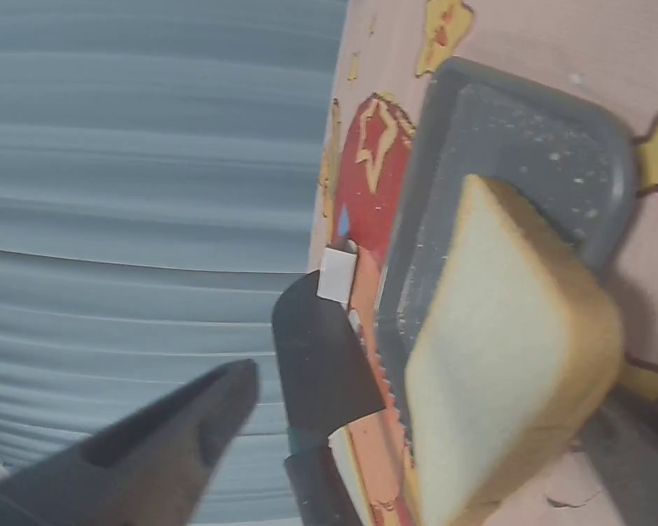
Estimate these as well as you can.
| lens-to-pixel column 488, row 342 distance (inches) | 3 |
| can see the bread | yes |
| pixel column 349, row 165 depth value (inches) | 13 |
